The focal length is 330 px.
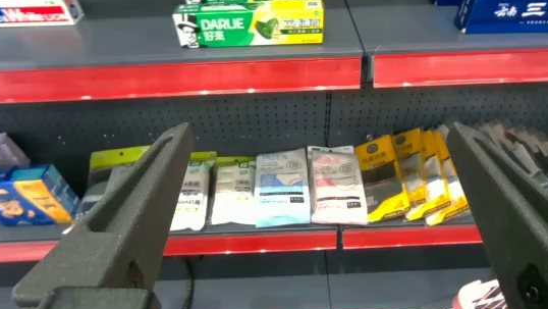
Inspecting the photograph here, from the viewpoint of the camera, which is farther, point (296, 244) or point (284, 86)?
point (296, 244)

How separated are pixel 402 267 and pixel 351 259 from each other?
16.5 centimetres

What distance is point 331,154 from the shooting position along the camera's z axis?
2.727 feet

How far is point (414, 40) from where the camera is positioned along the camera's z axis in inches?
16.71

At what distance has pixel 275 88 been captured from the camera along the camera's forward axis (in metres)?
0.430

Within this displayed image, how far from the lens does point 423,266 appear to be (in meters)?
1.050

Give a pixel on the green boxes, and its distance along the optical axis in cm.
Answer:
[248, 24], 42.2 cm

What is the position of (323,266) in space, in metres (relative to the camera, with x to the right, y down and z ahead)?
(0.164, 0.371, 1.084)

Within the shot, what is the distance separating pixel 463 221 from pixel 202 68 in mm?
622

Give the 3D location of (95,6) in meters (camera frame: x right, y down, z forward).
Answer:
(-0.309, -0.256, 0.580)

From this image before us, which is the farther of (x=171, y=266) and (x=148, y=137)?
(x=171, y=266)

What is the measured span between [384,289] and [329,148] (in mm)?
508

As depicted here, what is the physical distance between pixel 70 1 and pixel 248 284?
891 mm

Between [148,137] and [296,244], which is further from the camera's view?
[148,137]

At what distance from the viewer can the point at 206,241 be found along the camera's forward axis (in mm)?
742

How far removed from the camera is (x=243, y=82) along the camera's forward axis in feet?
1.398

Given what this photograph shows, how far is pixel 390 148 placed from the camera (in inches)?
31.64

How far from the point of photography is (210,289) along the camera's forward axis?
1.076 metres
